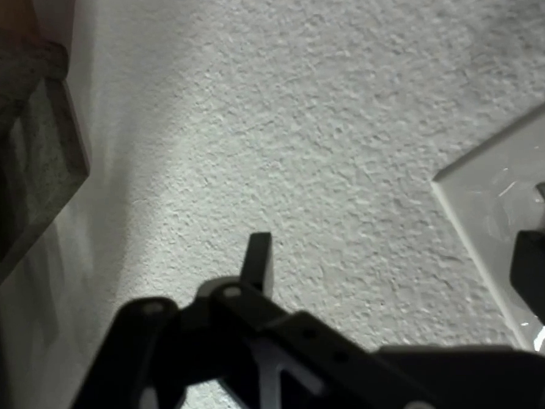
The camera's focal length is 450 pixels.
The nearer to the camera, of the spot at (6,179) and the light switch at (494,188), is the light switch at (494,188).
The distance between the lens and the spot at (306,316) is 9.8 centimeters.
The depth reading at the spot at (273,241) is 24.8 centimeters.
